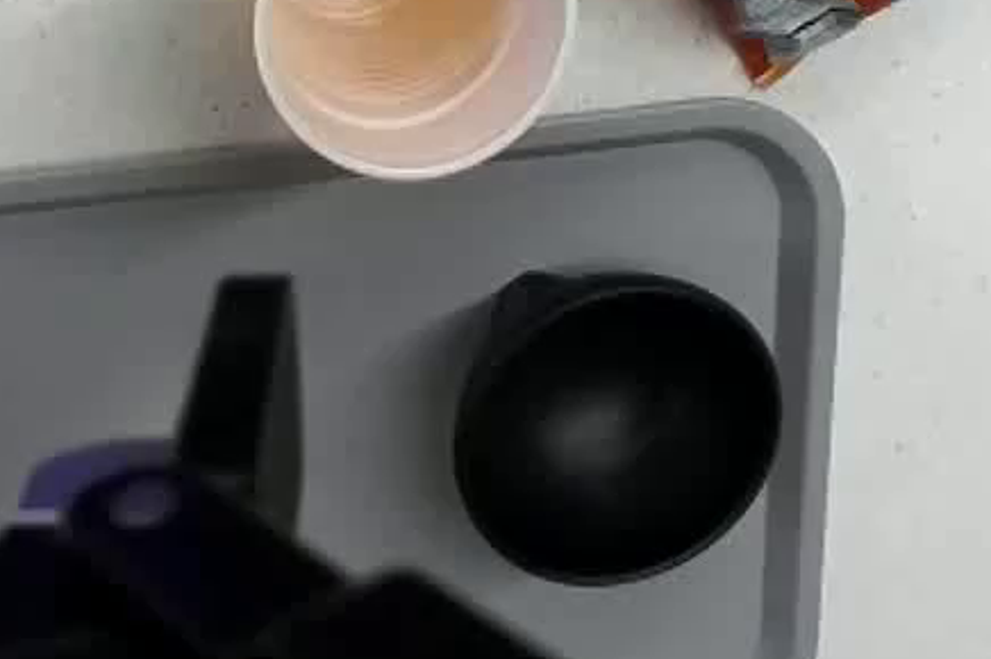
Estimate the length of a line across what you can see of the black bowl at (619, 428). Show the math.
Physical size ≈ 12.3 cm
Edges: (455, 417), (775, 443)
Apparent size = √((775 − 455)² + (443 − 417)²) = 321 px
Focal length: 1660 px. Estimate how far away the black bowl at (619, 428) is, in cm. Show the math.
Distance = focal length × physical size / apparent size = 1660 × 12.3 / 321 = 63.6 cm
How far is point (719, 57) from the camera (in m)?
0.62
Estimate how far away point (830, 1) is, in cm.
57.9
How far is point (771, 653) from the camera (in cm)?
71.2
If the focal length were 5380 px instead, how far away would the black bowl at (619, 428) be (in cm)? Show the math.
Distance = focal length × physical size / apparent size = 5380 × 12.3 / 321 = 206.1 cm
